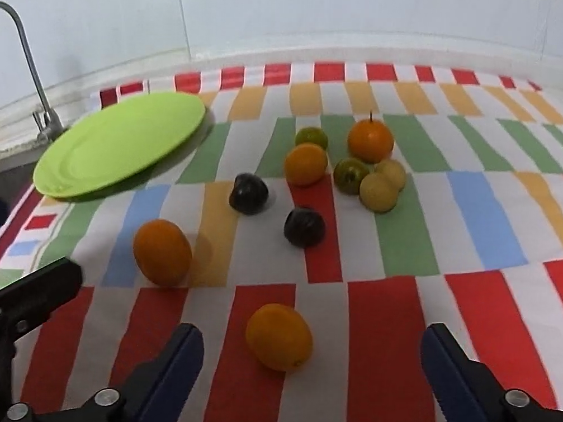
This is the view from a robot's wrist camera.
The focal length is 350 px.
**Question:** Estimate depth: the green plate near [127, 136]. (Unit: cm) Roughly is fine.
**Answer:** 36 cm

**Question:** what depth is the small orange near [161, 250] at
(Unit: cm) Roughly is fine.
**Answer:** 19 cm

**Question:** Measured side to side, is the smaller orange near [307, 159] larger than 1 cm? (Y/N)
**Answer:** Y

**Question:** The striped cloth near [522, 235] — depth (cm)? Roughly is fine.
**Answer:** 23 cm

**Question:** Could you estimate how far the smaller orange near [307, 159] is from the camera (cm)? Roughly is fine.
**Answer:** 26 cm

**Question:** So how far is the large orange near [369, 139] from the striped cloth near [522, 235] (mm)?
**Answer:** 148 mm

